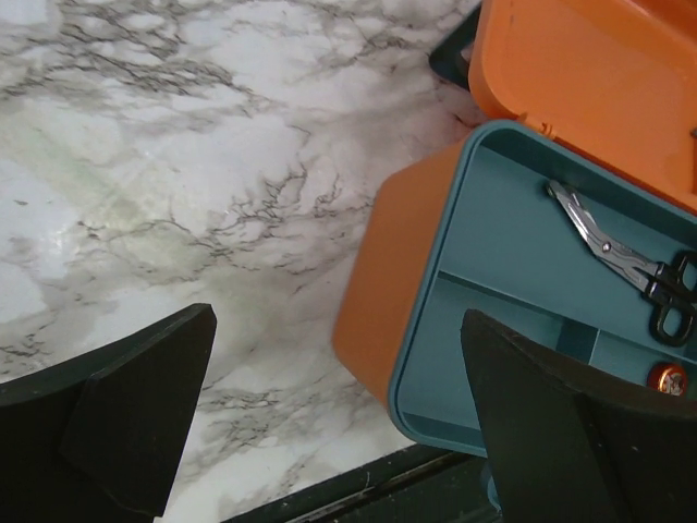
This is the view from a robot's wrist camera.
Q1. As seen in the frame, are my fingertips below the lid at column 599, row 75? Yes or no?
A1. yes

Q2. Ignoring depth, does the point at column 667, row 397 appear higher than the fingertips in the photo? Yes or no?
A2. no

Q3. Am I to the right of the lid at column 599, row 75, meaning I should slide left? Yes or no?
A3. no

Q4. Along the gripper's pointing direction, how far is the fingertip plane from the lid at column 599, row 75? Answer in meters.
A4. 0.198 m

